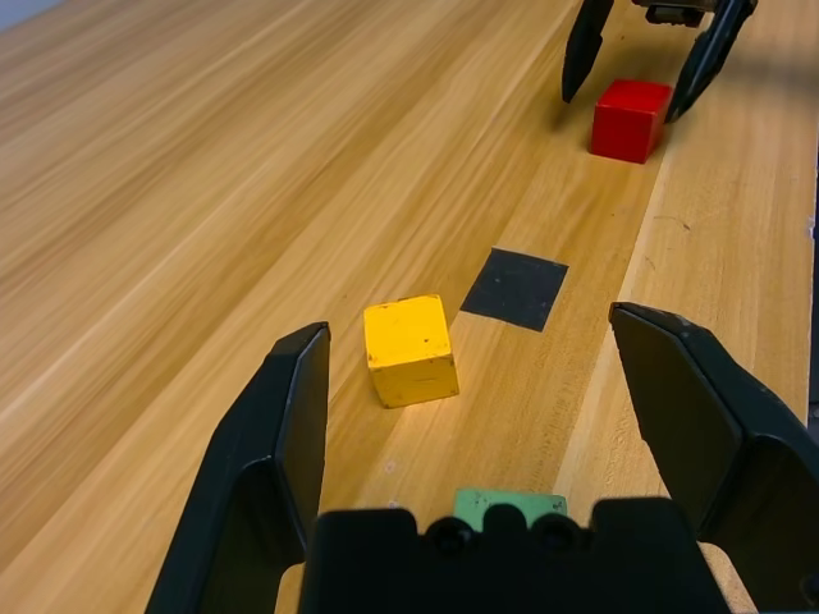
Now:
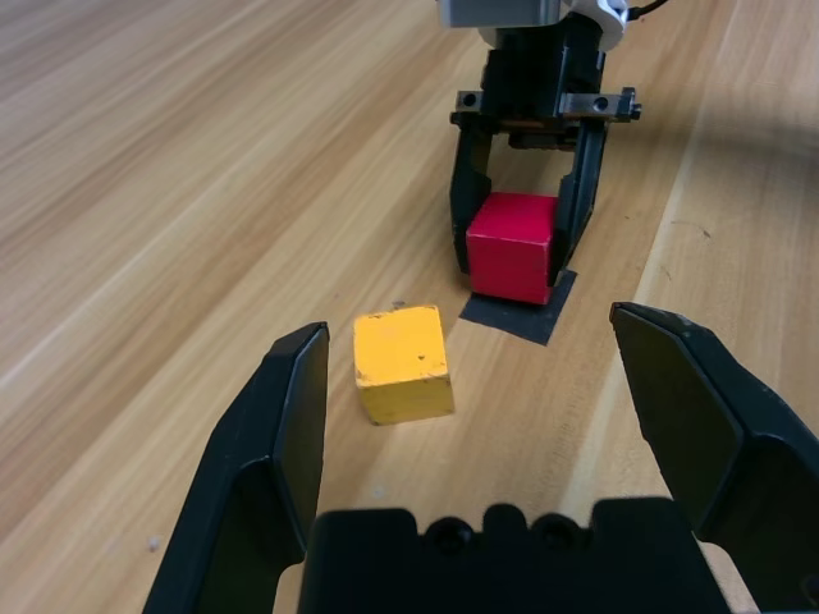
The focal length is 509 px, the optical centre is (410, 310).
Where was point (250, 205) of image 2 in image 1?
[262, 216]
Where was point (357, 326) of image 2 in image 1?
[367, 316]
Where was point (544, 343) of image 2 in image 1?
[539, 329]
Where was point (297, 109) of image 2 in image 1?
[303, 129]
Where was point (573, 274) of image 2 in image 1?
[565, 267]
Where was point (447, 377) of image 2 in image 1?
[451, 358]
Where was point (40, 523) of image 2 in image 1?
[78, 506]
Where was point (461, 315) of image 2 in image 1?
[462, 307]
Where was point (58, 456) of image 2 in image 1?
[92, 446]
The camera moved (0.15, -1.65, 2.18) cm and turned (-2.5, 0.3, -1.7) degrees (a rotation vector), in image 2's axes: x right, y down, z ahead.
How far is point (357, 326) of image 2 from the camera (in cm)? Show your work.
Same point in image 1: (367, 316)
Lens distortion: small
Without the rotation = (367, 316) rotated by (2.5, -0.3, 1.7) degrees = (364, 292)
Shift in y = 292 - 326 = -34 px
Pixels from centre = 292 - 310 = -18 px
Depth = (focal length · move down - pixels from centre · move ahead) / shift = (509 · (-1.65) - (-18) · 2.18) / (-34) = (-839.85 - (-39.24)) / (-34) = -800.61 / (-34) = 23.5 cm
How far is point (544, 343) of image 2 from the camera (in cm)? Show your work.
Same point in image 1: (539, 329)
Lens distortion: small
Without the rotation = (539, 329) rotated by (2.5, -0.3, 1.7) degrees = (536, 311)
Shift in y = 311 - 343 = -32 px
Pixels from centre = 311 - 310 = 1 px
Depth = (focal length · move down - pixels from centre · move ahead) / shift = (509 · (-1.65) - 1 · 2.18) / (-32) = (-839.85 - 2.18) / (-32) = -842.03 / (-32) = 26.3 cm
